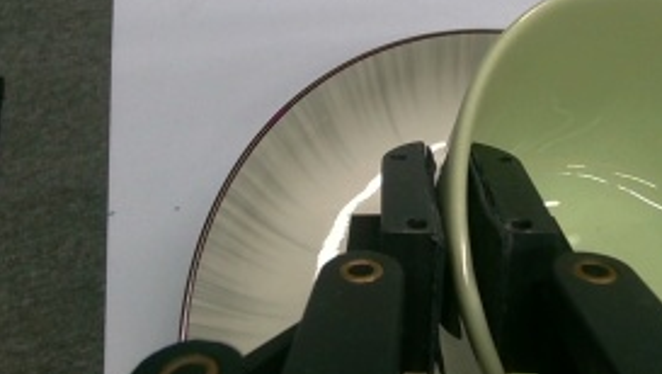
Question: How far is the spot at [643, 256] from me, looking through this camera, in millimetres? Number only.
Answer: 134

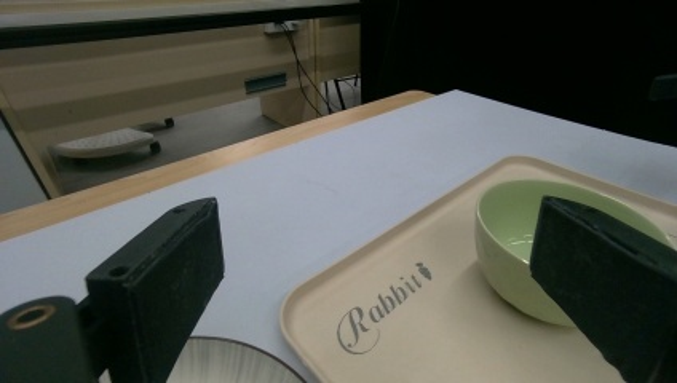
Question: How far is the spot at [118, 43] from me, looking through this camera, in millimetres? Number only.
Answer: 1128

